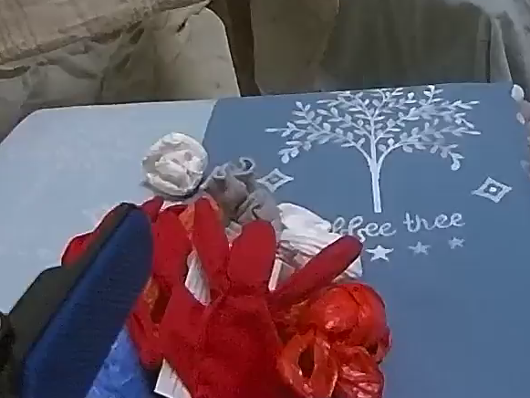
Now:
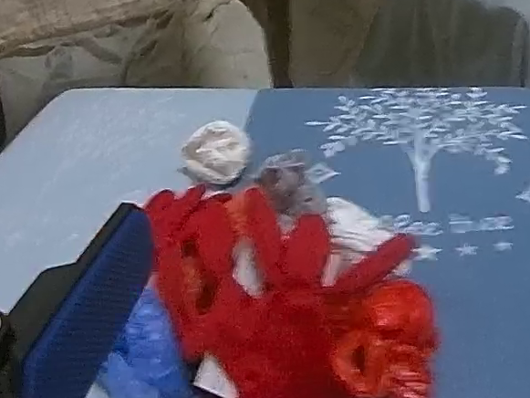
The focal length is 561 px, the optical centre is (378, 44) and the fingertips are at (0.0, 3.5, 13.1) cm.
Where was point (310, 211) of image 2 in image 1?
[258, 218]
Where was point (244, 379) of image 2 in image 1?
[197, 384]
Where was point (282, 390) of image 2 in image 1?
[233, 394]
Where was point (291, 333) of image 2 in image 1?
[239, 338]
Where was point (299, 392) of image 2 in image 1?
[251, 396]
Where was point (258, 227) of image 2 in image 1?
[204, 237]
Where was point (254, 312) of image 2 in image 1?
[203, 319]
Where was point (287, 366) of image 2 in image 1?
[237, 370]
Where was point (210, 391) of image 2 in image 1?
[168, 397]
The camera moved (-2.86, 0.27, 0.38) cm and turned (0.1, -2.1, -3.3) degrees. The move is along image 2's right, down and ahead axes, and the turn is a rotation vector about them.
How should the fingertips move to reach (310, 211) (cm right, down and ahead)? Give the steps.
Same point in image 1: (258, 218)
Lens distortion: too large to triangulate
Depth by eye: about 36.2 cm
Right of the camera: about -4.5 cm
Down from the camera: about 11.2 cm
Offset = (right, down, depth) - fingertips = (-4.5, 11.2, 36.2) - (0.0, 3.5, 13.1) = (-4.5, 7.7, 23.1) cm
Between the fingers? no
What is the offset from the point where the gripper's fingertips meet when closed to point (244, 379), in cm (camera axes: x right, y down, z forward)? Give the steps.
Same point in image 1: (197, 384)
Lens distortion: too large to triangulate
Depth by eye: about 25.2 cm
Right of the camera: about -7.1 cm
Down from the camera: about 17.7 cm
Offset = (right, down, depth) - fingertips = (-7.1, 17.7, 25.2) - (0.0, 3.5, 13.1) = (-7.1, 14.2, 12.1) cm
Between the fingers? no
